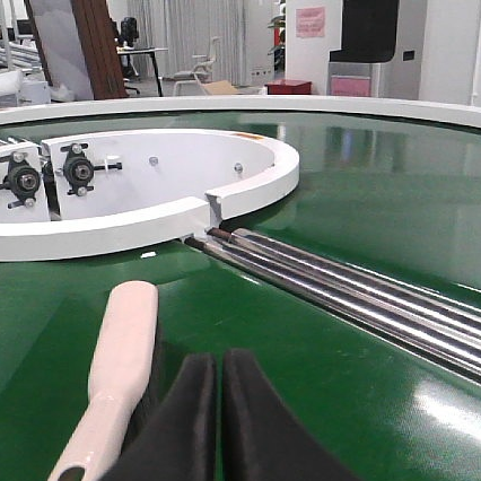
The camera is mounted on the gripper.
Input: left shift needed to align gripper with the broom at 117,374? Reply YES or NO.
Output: YES
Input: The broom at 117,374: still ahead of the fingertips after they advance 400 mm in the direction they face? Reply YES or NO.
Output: NO
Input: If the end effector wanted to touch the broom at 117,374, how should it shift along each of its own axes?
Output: left 56 mm, down 117 mm, forward 184 mm
